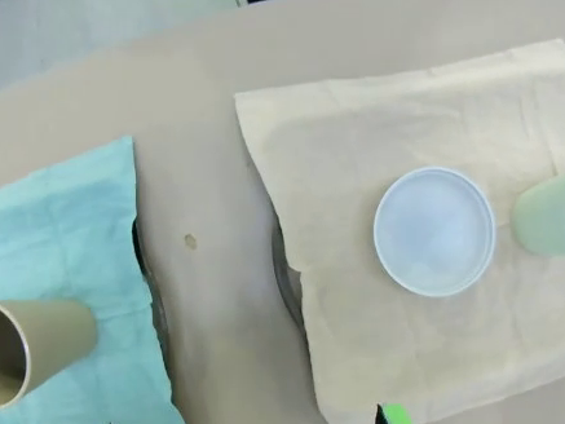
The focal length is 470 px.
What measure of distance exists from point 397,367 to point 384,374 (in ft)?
0.05

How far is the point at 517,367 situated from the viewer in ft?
1.46

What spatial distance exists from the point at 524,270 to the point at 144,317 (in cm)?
39.4

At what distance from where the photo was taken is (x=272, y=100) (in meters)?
0.47

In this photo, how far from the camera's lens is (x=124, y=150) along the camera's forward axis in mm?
451

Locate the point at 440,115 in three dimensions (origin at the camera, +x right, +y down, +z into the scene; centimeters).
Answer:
(16.8, -10.3, 47.3)

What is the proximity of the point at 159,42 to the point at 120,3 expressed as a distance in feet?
3.37

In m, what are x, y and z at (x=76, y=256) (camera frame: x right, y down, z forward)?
(-0.202, 0.042, 0.430)

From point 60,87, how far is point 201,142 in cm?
17.1

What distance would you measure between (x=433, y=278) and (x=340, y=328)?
0.10 meters

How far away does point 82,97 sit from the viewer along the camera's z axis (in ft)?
1.51

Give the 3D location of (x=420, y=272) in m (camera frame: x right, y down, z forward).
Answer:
(0.131, 0.054, 0.428)

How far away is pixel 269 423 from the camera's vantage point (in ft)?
1.48

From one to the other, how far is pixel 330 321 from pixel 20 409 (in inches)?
13.60

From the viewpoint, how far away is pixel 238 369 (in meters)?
0.45

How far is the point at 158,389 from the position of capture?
0.42 m

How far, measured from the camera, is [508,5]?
511 mm

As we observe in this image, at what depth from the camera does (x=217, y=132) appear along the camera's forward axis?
468mm
